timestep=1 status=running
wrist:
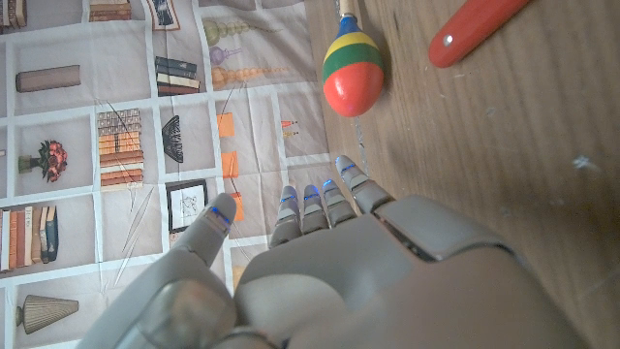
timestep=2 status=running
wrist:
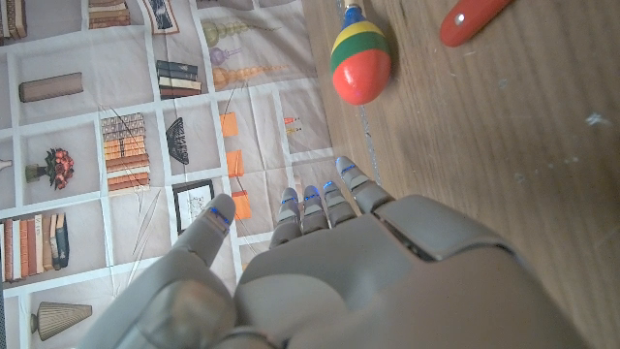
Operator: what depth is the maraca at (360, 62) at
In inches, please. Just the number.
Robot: 7.3
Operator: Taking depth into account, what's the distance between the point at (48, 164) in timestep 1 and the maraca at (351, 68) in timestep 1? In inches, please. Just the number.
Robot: 29.0
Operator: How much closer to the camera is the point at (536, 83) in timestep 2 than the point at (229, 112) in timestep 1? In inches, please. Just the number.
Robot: 17.6
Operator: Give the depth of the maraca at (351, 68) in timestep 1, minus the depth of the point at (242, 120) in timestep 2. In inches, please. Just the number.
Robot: -14.5
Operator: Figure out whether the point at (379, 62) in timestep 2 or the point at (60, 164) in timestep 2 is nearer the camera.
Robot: point at (379, 62) in timestep 2
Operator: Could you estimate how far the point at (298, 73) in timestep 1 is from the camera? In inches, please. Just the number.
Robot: 22.0
